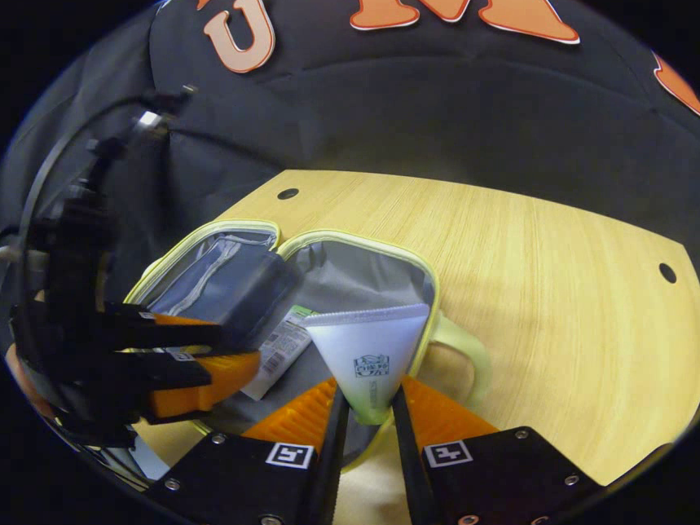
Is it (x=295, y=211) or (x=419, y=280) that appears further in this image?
(x=295, y=211)

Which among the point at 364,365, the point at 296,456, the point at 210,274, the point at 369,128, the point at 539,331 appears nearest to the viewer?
the point at 296,456

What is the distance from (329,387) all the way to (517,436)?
0.318 feet

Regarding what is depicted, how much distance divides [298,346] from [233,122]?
677mm

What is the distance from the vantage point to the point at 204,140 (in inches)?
24.74

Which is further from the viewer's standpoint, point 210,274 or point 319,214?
point 319,214

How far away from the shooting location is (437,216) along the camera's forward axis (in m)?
0.414

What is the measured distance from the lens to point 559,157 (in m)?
0.334

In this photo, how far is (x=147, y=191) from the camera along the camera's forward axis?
71.7 cm

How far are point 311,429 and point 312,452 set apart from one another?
2.3 cm

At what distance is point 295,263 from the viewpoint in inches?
12.47

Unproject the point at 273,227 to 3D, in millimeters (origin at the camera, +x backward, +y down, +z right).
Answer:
(-332, -53, -97)

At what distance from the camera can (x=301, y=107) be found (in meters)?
0.489

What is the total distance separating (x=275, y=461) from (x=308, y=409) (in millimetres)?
46

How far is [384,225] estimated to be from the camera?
425 millimetres

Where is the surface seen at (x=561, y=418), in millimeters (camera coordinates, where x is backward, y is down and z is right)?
(-157, 170, 210)

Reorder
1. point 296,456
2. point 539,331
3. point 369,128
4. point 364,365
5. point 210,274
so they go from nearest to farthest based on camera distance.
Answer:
point 296,456 < point 364,365 < point 539,331 < point 210,274 < point 369,128

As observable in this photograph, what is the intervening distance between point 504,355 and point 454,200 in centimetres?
31.2

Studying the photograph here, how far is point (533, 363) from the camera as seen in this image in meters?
0.212

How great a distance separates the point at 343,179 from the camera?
1.874 ft

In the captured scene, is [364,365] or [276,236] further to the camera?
[276,236]

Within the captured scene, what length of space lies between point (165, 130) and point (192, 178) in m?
0.215

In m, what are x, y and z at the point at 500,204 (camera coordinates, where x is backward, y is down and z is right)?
(-0.409, -0.121, 0.261)
